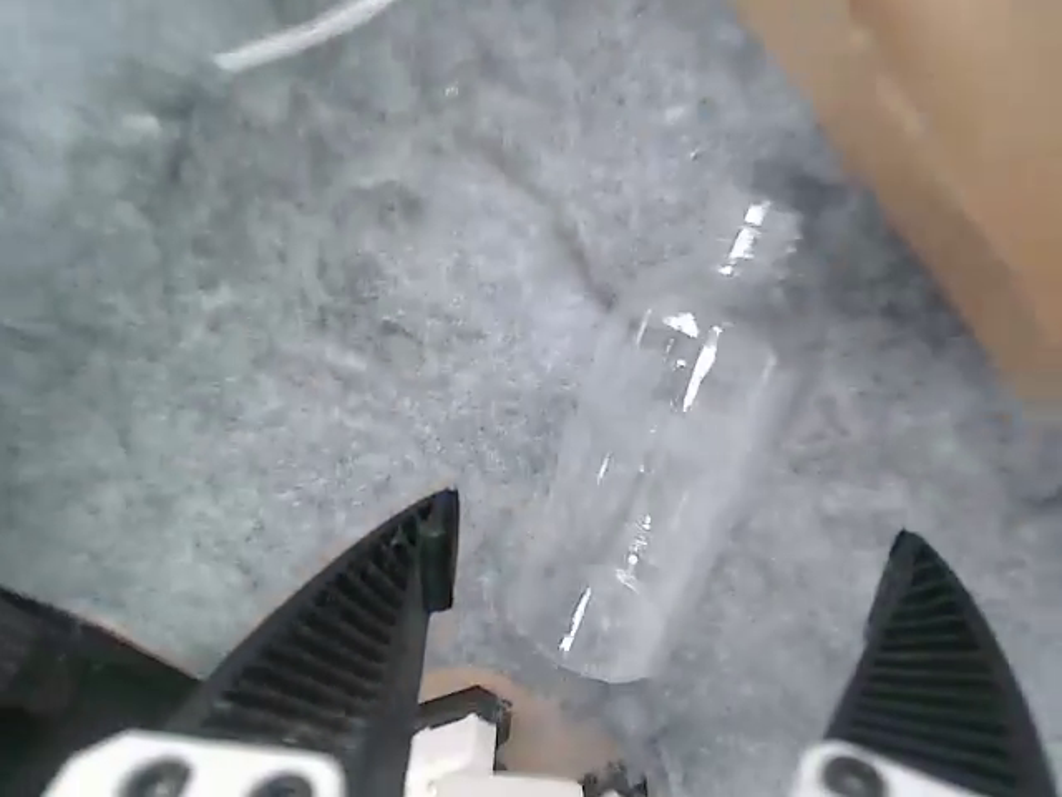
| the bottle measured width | 5.2 centimetres |
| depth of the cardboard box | 16.5 centimetres |
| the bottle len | 13.7 centimetres |
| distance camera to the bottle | 18.7 centimetres |
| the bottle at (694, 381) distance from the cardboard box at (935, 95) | 8.2 centimetres |
